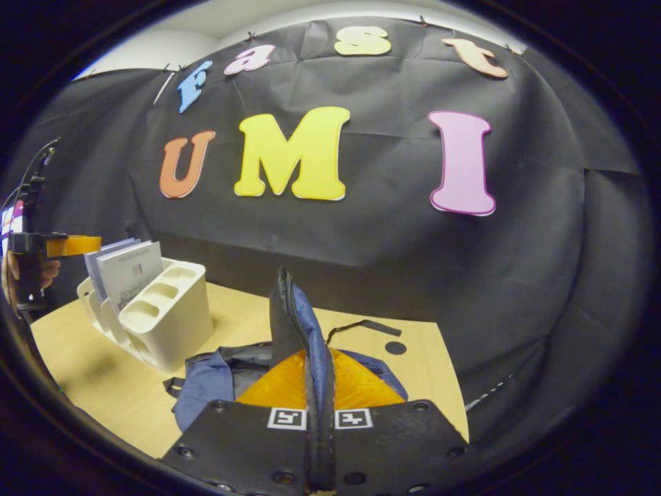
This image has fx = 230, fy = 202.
- Out of the spot at (320, 249) and the spot at (250, 337), which one is the farther away?
= spot at (320, 249)
- How far are the spot at (250, 337) and the spot at (199, 184) from each other? (Unit: cm)
= 62.8
- Need depth of the spot at (199, 184) from the camera. (Unit: cm)
= 70.2
- Which one is less deep in the scene, the spot at (152, 148) or the spot at (429, 189)?
= spot at (429, 189)
- What is the distance between the camera and the spot at (299, 218)? (Unit: cm)
= 61.5
- the depth at the spot at (483, 300)? (Unit: cm)
= 50.6
- Tell me how far it is between the spot at (320, 249) and the spot at (429, 189). (Unit: cm)
= 33.3
- What's the distance between the spot at (483, 300) and the spot at (299, 218)? (Unit: cm)
= 57.3
